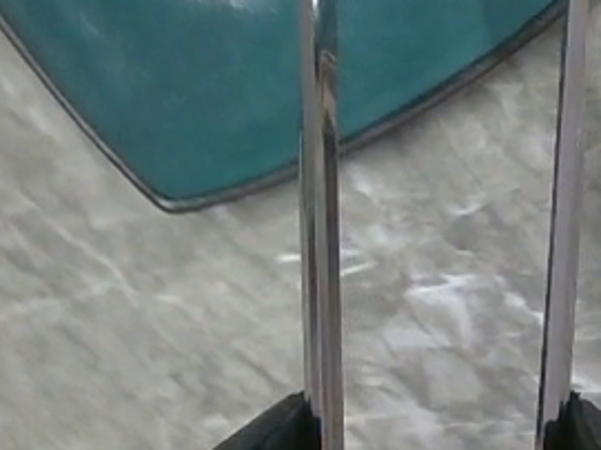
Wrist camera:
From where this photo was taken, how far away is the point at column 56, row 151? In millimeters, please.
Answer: 285 millimeters
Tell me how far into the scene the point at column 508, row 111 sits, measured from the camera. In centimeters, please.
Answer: 24.5 centimeters
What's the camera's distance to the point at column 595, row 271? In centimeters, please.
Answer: 24.8 centimeters
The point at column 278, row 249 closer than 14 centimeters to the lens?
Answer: No
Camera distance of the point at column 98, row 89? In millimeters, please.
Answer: 255 millimeters
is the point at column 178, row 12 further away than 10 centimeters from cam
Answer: Yes
